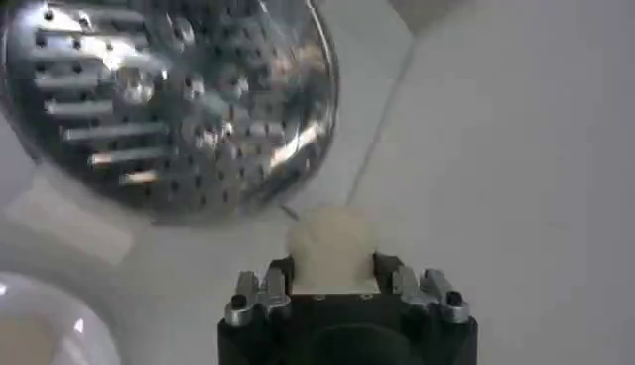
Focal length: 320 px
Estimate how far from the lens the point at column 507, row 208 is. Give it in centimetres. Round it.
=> Depth: 38 centimetres.
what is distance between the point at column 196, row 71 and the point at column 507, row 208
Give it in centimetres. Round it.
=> It's about 39 centimetres.
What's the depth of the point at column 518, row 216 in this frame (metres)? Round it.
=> Estimated at 0.37 metres.
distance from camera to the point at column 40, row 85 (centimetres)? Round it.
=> The camera is 27 centimetres from the point at column 40, row 85.
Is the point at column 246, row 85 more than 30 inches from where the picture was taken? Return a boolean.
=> false
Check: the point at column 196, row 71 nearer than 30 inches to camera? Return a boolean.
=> true
